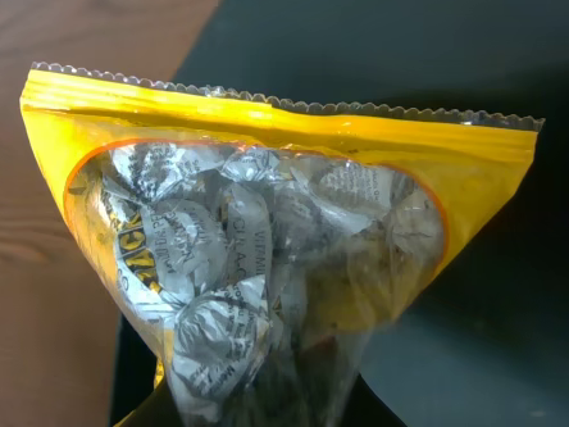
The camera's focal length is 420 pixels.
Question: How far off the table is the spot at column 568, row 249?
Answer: 0.0 in.

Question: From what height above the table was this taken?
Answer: 8.8 in.

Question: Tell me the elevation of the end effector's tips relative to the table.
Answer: 5.2 in.

